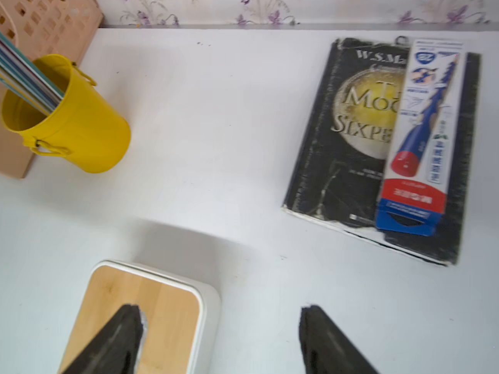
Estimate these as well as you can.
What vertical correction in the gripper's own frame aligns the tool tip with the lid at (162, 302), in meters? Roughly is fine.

0.11 meters down

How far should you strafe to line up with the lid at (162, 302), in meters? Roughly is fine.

0.05 meters to the left

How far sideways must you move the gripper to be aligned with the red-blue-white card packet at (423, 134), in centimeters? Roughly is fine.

20 centimeters to the right

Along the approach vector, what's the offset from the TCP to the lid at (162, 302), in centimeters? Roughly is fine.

9 centimeters

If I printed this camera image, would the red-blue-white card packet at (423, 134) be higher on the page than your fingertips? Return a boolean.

true

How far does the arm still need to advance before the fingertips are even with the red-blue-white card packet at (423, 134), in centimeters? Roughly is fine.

18 centimeters

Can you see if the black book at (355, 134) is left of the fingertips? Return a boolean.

false

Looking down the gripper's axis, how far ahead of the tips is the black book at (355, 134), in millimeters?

210 millimeters

